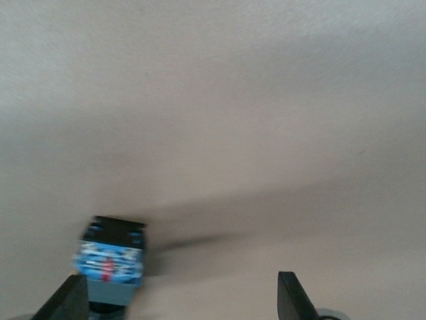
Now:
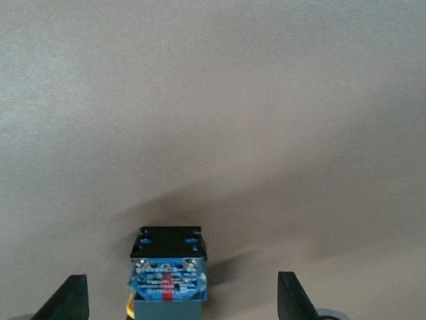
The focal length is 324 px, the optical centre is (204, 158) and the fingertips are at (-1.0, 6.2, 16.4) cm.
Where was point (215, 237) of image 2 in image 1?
[158, 235]
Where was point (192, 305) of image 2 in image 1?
[126, 288]
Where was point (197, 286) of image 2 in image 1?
[134, 273]
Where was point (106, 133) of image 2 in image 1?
[82, 132]
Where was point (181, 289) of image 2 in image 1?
[119, 273]
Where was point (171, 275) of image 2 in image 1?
[112, 260]
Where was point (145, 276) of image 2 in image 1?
[88, 257]
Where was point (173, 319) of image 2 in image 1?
[107, 298]
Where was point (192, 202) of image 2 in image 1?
[148, 203]
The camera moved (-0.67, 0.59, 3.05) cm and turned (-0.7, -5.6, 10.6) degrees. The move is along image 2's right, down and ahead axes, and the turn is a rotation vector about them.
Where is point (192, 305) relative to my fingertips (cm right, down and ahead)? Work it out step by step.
Match in image 1: (126, 288)
Lens distortion: small
Without the rotation = (126, 288) rotated by (0.7, 5.6, -10.6) degrees = (183, 291)
Shift in y = 291 − 305 = -14 px
Pixels from centre = 291 − 158 = 133 px
Depth = (focal length × move down − pixels from centre × move ahead) / shift = (324 × 0.59 − 133 × 3.05) / (-14) = (191.16 − 405.65) / (-14) = -214.49 / (-14) = 15.3 cm
Right of the camera = (x − centre x) × depth / focal length = (192 − 204) × 15.3 / 324 = -0.6 cm
Down from the camera = (y − centre y) × depth / focal length = (305 − 158) × 15.3 / 324 = 6.9 cm
Offset = (right, down, depth) − fingertips = (-0.6, 6.9, 15.3) − (-1.0, 6.2, 16.4) = (0.4, 0.7, -1.1) cm
Between the fingers? yes
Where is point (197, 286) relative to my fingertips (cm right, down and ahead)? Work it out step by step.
Match in image 1: (134, 273)
Lens distortion: small
Without the rotation = (134, 273) rotated by (0.7, 5.6, -10.6) degrees = (188, 275)
Shift in y = 275 − 286 = -11 px
Pixels from centre = 275 − 158 = 117 px
Depth = (focal length × move down − pixels from centre × move ahead) / shift = (324 × 0.59 − 117 × 3.05) / (-11) = (191.16 − 356.85) / (-11) = -165.69 / (-11) = 15.1 cm
Right of the camera = (x − centre x) × depth / focal length = (197 − 204) × 15.1 / 324 = -0.3 cm
Down from the camera = (y − centre y) × depth / focal length = (286 − 158) × 15.1 / 324 = 6.0 cm
Offset = (right, down, depth) − fingertips = (-0.3, 6.0, 15.1) − (-1.0, 6.2, 16.4) = (0.7, -0.2, -1.3) cm
Between the fingers? yes
